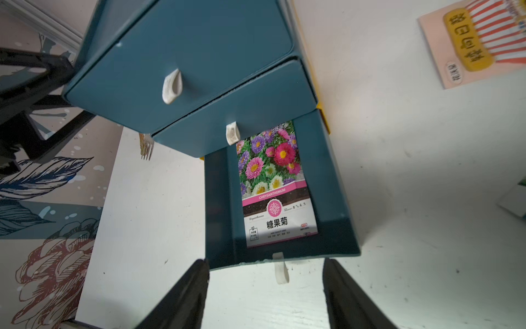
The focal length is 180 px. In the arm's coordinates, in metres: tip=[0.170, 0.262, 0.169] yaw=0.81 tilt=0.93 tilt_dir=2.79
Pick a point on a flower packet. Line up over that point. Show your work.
Flower packet: at (278, 211)
Going straight down, the gripper lands at: (326, 251)
Gap right in the picture ≈ -0.059 m
Gap up in the picture ≈ 0.047 m
Picture right, in the arm's axes = (cos(yaw), sin(yaw)) = (cos(0.81), sin(0.81)) = (0.689, 0.724)
Picture up, in the arm's axes = (-sin(yaw), cos(yaw)) = (-0.724, 0.689)
Move = gap right × picture right + gap up × picture up = -0.059 × (0.689, 0.724) + 0.047 × (-0.724, 0.689) = (-0.075, -0.010) m
New position = tip + move = (0.170, 0.262) + (-0.075, -0.010) = (0.095, 0.252) m
Length of the move = √((-0.075)² + (-0.010)²) = 0.076 m
Lined up to begin with (within 0.02 m)? 0.076 ≥ 0.02, so no
